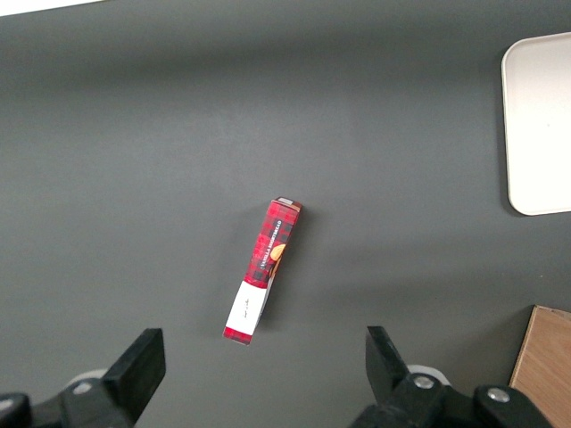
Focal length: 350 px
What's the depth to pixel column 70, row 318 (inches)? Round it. 23 inches
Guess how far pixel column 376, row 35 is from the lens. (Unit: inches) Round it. 20 inches
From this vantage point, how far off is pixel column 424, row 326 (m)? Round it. 0.57 metres
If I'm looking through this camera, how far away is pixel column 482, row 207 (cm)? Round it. 54 centimetres
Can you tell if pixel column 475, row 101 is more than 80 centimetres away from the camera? no
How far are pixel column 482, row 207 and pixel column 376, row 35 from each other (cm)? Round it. 31 centimetres
